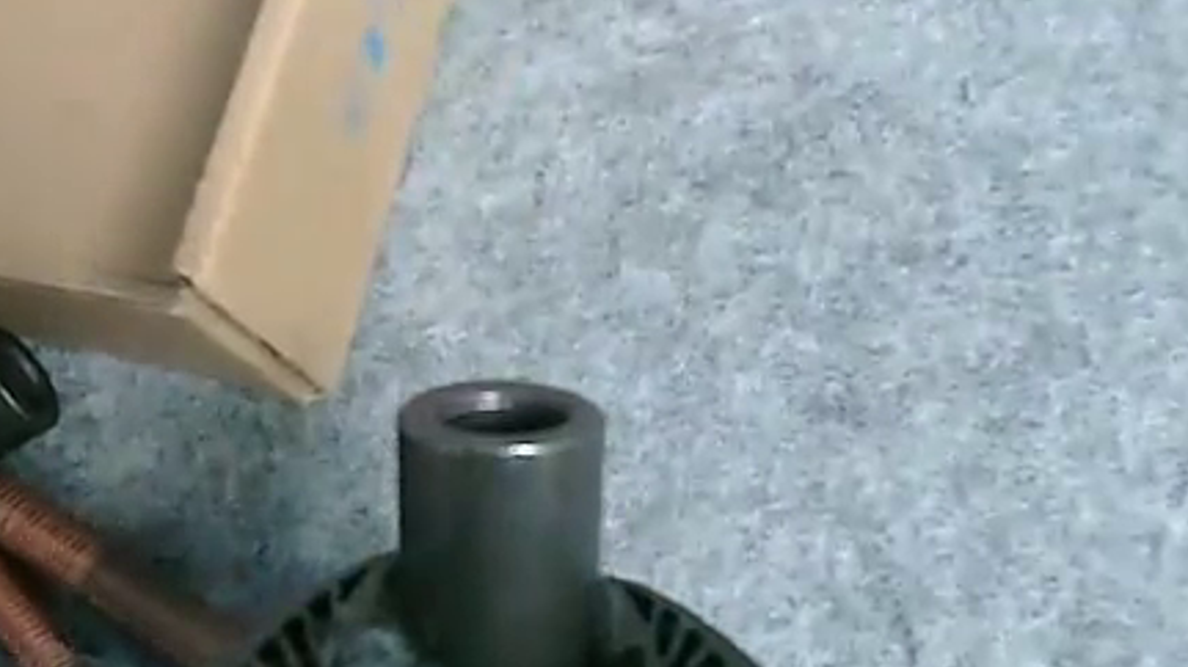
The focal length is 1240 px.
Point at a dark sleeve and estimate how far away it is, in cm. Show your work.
Position in the image: (503, 505)
Edge pixels: (401, 560), (599, 560)
Span in the image = 599 - 401 = 198 px
Real span ~ 1.8 cm
Depth = focal length * real span / span in the image = 1240 * 1.8 / 198 = 11.3 cm
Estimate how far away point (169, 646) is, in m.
0.178
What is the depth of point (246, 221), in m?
0.150
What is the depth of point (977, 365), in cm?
18.3
